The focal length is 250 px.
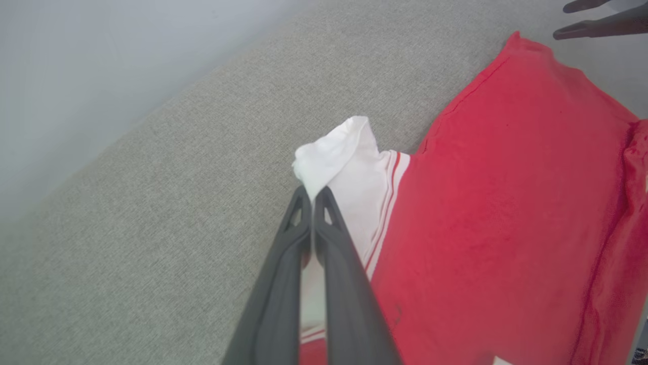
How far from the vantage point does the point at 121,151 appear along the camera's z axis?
25.6 cm

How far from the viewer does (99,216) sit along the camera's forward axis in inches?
8.73

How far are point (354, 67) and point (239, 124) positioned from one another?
5.61 inches

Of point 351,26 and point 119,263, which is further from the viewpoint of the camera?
point 351,26

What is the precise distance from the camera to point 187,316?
7.32 inches

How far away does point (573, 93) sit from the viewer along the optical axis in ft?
0.899

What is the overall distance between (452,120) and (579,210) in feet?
0.484

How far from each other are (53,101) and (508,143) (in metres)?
0.560

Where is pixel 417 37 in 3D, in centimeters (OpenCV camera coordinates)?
(11.5, -16.6, 30.1)

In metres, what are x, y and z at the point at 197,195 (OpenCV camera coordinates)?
(-0.113, 0.020, 0.224)

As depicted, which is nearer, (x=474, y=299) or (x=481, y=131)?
(x=474, y=299)

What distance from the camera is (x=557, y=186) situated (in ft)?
0.758

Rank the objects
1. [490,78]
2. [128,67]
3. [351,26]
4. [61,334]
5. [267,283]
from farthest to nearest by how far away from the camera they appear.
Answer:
[128,67]
[351,26]
[490,78]
[61,334]
[267,283]

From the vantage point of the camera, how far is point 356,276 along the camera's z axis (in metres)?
0.064

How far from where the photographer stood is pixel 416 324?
0.605 feet

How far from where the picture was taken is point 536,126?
0.253m

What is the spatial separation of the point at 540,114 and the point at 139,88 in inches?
21.71
